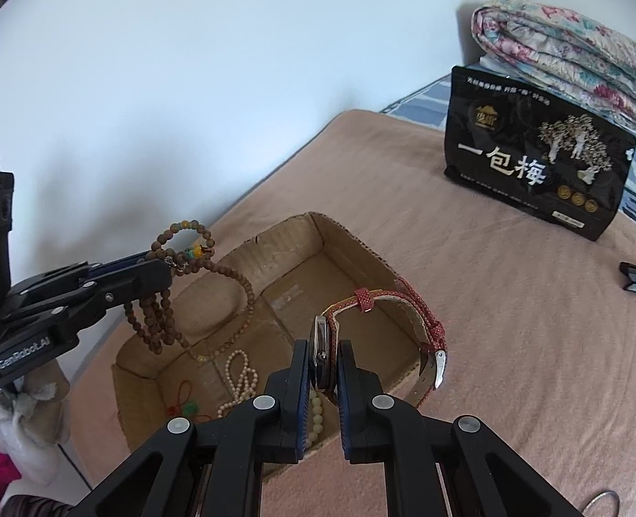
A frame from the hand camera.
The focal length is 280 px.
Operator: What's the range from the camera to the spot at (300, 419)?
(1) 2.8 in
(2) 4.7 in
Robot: (1) 2.8 in
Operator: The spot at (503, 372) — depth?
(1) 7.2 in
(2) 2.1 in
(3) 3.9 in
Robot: (1) 7.2 in
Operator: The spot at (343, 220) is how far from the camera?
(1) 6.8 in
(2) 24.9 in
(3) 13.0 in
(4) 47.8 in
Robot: (3) 13.0 in
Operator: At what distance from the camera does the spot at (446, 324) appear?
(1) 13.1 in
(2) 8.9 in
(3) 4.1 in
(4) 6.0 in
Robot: (2) 8.9 in
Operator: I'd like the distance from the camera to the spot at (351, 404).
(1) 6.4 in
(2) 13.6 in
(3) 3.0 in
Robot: (3) 3.0 in
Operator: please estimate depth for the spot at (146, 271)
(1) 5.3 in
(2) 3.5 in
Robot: (1) 5.3 in
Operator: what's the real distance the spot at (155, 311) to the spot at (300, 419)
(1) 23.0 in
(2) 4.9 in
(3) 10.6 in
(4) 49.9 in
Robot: (2) 4.9 in
